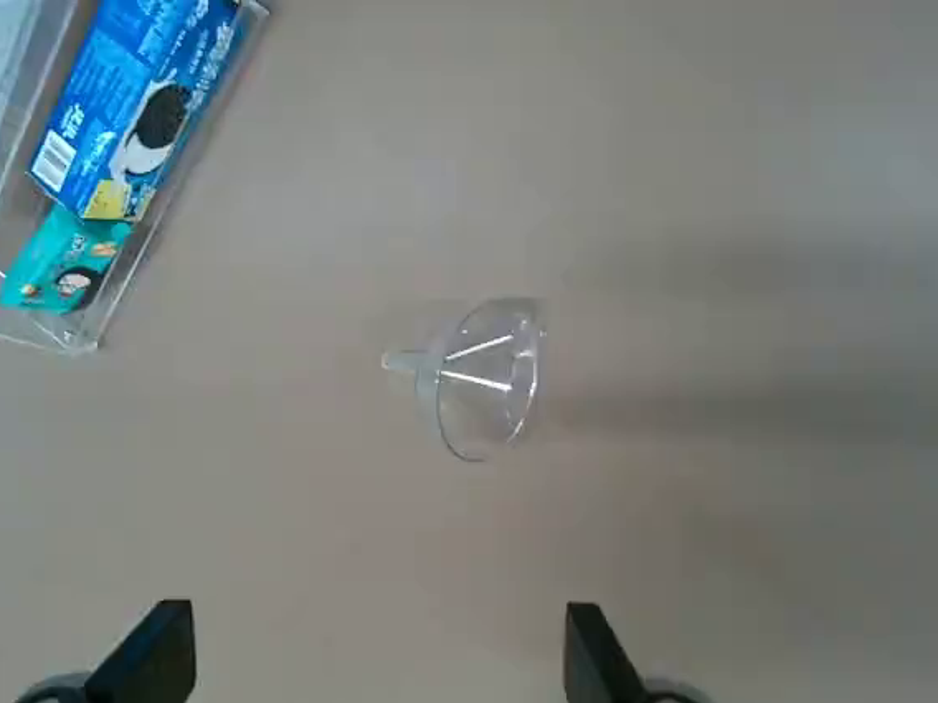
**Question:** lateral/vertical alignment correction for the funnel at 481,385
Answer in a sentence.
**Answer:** The end effector points straight at the funnel at 481,385 after shifting 5.2 centimetres to the right and 2.3 centimetres up.

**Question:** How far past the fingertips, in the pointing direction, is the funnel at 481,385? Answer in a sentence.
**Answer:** The approach depth from the fingertips to the funnel at 481,385 is about 34.6 centimetres.

